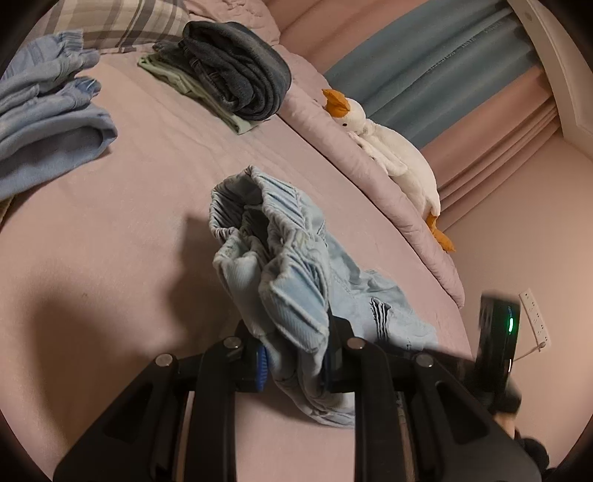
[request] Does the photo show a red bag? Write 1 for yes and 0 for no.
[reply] 0
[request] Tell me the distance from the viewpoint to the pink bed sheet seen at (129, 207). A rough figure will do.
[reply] 14 cm
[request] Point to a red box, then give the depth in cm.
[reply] I can't find the red box in this picture.
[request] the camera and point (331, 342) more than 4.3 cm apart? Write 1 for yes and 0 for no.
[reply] 1
